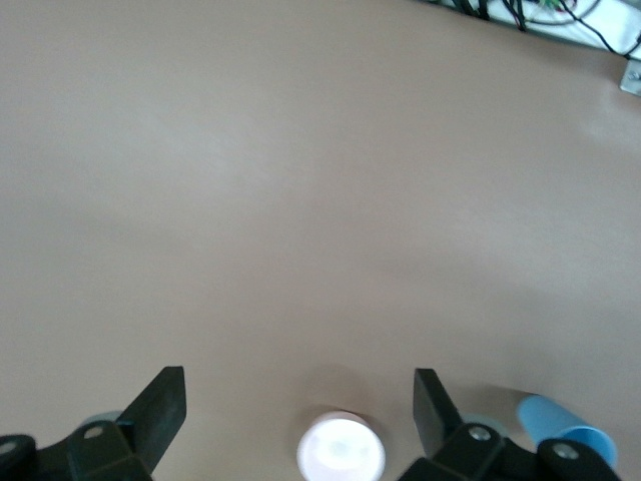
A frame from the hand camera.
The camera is 22.4 inches above the tabletop.
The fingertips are 16.2 inches off the tabletop.
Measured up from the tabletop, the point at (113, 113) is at 0.0 inches.
